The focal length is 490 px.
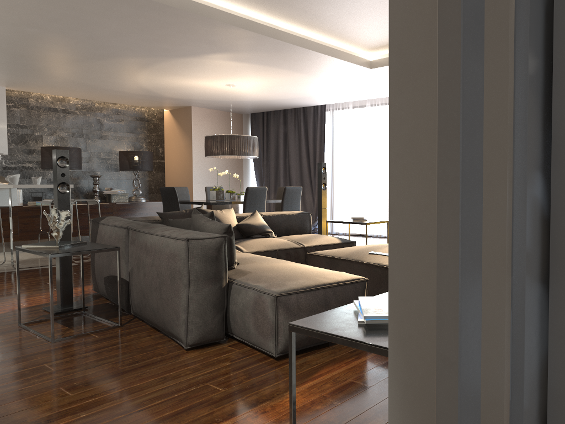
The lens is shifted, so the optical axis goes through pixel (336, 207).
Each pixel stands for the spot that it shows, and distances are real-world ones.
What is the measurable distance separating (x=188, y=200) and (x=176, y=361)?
17.8ft

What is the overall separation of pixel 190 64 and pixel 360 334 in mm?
5506

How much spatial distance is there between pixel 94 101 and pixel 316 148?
4.14 metres

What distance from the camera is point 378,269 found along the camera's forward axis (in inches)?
144

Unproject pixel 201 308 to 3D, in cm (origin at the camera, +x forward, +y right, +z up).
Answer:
(289, -80, -60)

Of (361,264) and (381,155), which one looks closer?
(361,264)

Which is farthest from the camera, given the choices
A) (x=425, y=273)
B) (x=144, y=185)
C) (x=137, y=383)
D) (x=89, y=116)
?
(x=144, y=185)

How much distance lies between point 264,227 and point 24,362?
2598 mm

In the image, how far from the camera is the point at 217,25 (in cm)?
459

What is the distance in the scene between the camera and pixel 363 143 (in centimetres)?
923

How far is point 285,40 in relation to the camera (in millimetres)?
5147

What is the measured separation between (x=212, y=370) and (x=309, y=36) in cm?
411

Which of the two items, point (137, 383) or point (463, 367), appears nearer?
point (463, 367)

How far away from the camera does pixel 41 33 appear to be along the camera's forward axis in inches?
191

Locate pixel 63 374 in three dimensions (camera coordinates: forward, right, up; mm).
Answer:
(2546, -1431, -875)

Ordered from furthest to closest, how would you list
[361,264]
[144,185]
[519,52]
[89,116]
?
[144,185]
[89,116]
[361,264]
[519,52]

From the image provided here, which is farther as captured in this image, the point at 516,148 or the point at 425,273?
the point at 425,273

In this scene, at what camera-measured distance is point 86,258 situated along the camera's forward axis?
259 inches

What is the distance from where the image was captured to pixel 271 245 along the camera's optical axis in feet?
15.1

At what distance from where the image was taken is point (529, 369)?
2.40 feet

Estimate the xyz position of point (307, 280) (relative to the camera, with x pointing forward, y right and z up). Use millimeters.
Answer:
(2968, -173, -446)

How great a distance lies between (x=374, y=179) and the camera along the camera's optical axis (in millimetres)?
9150

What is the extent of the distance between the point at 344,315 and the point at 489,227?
1010 millimetres
